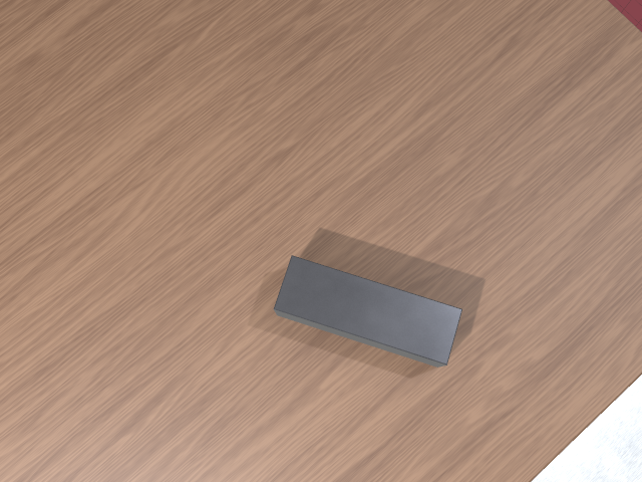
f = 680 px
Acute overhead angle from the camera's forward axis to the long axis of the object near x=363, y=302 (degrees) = 71
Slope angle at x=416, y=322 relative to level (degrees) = 0
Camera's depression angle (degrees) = 77
